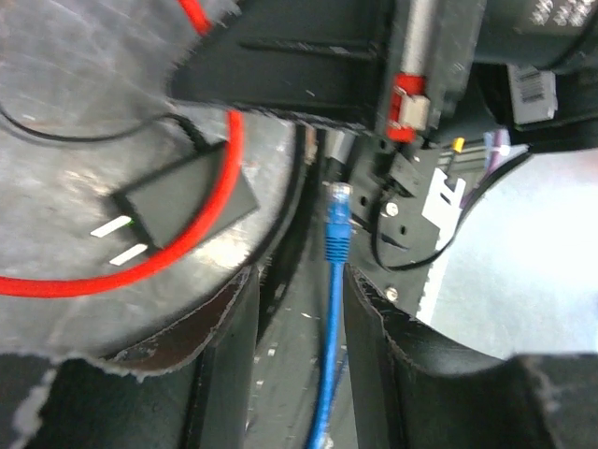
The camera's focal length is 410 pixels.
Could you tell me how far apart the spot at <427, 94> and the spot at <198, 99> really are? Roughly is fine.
Around 3 inches
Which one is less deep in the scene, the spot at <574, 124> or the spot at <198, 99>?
The spot at <198, 99>
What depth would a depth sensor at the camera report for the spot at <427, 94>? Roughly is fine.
Around 5 inches
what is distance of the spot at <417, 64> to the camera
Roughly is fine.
Around 5 inches
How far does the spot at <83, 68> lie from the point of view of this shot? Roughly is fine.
Around 6 inches
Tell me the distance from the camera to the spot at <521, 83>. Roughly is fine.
Around 7 inches
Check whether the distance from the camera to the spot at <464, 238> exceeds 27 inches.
No
